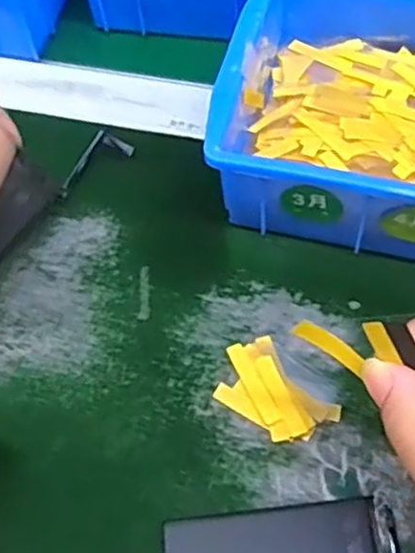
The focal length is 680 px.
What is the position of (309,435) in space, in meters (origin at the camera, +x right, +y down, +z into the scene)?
(0.044, 0.067, 0.288)

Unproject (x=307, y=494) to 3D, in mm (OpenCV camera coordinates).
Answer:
(42, 88, 278)

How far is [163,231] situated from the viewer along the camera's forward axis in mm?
347

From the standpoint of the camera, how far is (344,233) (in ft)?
1.037

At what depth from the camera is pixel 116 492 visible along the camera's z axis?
0.283 m

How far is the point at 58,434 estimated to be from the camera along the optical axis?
29.7 cm

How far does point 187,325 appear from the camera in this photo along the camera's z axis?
319 mm

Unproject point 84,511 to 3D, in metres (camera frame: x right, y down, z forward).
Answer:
(-0.047, 0.092, 0.280)

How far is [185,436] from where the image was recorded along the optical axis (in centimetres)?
29.4

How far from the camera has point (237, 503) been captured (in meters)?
0.278

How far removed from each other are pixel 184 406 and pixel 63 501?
6.0cm

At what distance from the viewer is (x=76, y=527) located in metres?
0.277

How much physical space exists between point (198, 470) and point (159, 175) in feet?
0.515

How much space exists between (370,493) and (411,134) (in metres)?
0.168

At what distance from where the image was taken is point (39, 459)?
0.959ft
